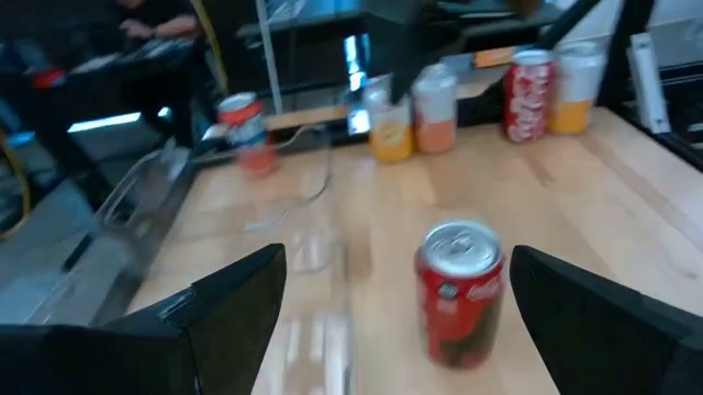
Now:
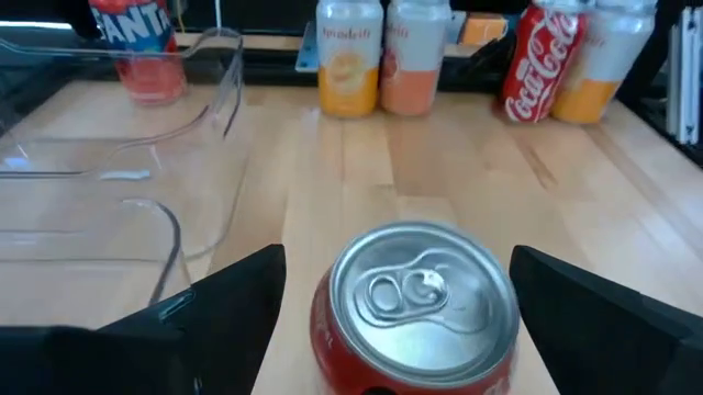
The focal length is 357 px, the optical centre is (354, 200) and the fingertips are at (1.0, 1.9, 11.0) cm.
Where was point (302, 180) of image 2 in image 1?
[375, 211]
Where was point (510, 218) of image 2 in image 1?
[522, 213]
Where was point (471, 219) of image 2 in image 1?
[494, 218]
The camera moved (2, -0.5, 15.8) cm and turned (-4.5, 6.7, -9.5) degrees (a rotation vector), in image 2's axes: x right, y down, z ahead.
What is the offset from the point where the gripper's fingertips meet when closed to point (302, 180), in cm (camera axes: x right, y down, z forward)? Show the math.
Match in image 1: (375, 211)
Lens distortion: small
With the camera's turn undone = (375, 211) rotated by (4.5, -6.7, 9.5) degrees = (334, 183)
Parallax in x = 334 − 302 = 32 px
Pixels from centre = 334 − 354 = -20 px
Depth = (focal length × move right − pixels from centre × move ahead) ÷ parallax = (357 × 2 − (-20) × 15.8) ÷ 32 = (714 − (-316)) ÷ 32 = 1030 ÷ 32 = 32.2 cm
Right of the camera = (x − centre x) × depth ÷ focal length = (302 − 354) × 32.2 ÷ 357 = -4.7 cm
Down from the camera = (y − centre y) × depth ÷ focal length = (180 − 200) × 32.2 ÷ 357 = -1.8 cm
From the fingertips = (right, down, depth) − fingertips = (-4.7, -1.8, 32.2) − (1.0, 1.9, 11.0) = (-5.7, -3.7, 21.2) cm
Between the fingers? no
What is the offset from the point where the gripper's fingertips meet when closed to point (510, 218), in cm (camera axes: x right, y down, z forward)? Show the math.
Match in image 1: (522, 213)
Lens distortion: small
With the camera's turn undone = (522, 213) rotated by (4.5, -6.7, 9.5) degrees = (471, 208)
Parallax in x = 471 − 510 = -39 px
Pixels from centre = 471 − 354 = 117 px
Depth = (focal length × move right − pixels from centre × move ahead) ÷ parallax = (357 × 2 − 117 × 15.8) ÷ (-39) = (714 − 1848.6) ÷ (-39) = -1134.6 ÷ (-39) = 29.1 cm
Right of the camera = (x − centre x) × depth ÷ focal length = (510 − 354) × 29.1 ÷ 357 = 12.7 cm
Down from the camera = (y − centre y) × depth ÷ focal length = (218 − 200) × 29.1 ÷ 357 = 1.5 cm
From the fingertips = (right, down, depth) − fingertips = (12.7, 1.5, 29.1) − (1.0, 1.9, 11.0) = (11.7, -0.4, 18.1) cm
Between the fingers? no
